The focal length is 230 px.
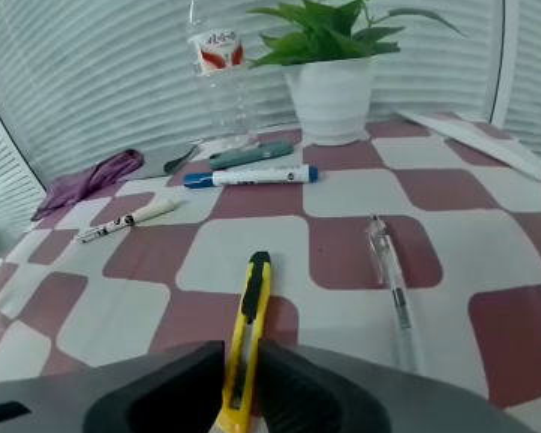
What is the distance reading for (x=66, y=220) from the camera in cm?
26.3

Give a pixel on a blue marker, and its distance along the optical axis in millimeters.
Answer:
(251, 176), 226 millimeters

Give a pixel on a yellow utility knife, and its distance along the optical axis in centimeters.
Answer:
(251, 330), 11.9 centimeters

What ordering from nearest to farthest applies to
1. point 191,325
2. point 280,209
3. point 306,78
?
point 191,325 < point 280,209 < point 306,78

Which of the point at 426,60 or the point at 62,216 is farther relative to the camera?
the point at 426,60

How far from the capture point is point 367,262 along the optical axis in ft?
0.452

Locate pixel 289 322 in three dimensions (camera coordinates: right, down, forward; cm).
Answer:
(1.1, 5.8, 11.6)

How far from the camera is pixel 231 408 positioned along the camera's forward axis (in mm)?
94

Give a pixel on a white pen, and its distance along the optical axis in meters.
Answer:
[126,217], 0.211 meters

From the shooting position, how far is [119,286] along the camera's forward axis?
0.152 m

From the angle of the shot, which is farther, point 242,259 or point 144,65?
point 144,65

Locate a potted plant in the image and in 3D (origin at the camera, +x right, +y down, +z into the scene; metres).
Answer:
(333, 45), at (0.063, -0.164, 0.189)

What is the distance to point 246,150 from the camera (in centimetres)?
27.2

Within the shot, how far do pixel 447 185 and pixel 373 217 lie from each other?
94mm

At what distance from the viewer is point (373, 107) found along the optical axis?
360mm

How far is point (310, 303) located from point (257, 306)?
3.1cm

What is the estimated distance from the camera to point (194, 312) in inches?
5.05

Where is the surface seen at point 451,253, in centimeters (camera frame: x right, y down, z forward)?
(12.1, 2.3, 13.0)

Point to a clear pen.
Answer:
(387,268)

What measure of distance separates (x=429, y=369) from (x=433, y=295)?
42 mm

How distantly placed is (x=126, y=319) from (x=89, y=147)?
19.60 inches

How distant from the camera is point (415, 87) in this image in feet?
1.119
